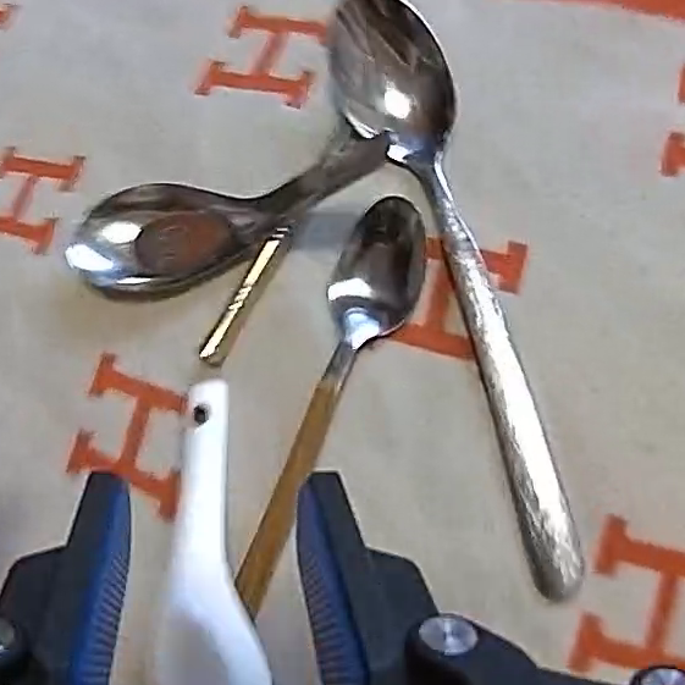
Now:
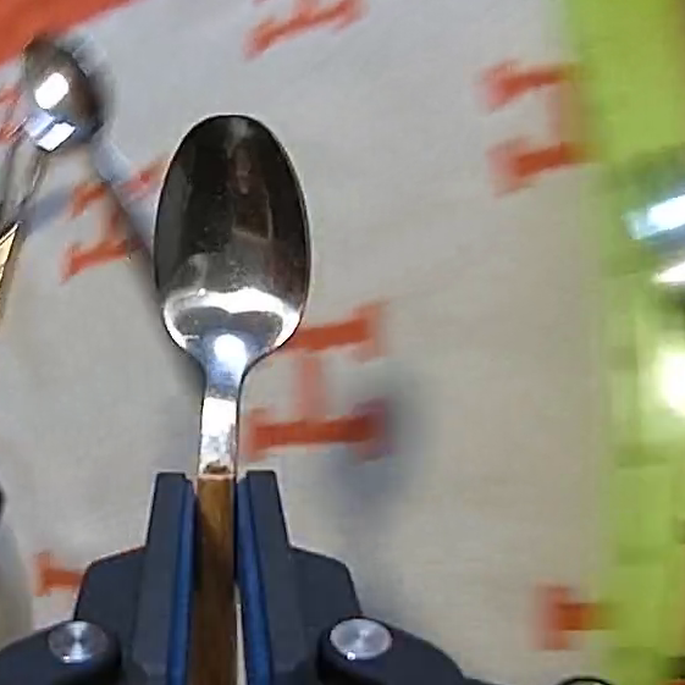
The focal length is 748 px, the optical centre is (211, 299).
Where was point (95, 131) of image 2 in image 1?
[433, 158]
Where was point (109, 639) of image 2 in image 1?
on the gripper
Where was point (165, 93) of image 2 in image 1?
[528, 153]
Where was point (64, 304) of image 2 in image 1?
[349, 379]
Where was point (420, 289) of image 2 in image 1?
out of view
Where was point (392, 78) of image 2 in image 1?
out of view
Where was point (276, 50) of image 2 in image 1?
out of view
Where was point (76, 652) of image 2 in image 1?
on the gripper
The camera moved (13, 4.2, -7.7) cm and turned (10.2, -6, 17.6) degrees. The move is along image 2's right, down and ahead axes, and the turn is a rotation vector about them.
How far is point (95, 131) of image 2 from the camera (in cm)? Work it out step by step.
Same point in image 1: (433, 158)
Lens distortion: too large to triangulate
Depth ≈ 30.4 cm
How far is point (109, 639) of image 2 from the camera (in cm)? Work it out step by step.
Same point in image 1: it moves with the camera, so can't triangulate
Depth ≈ 7.9 cm
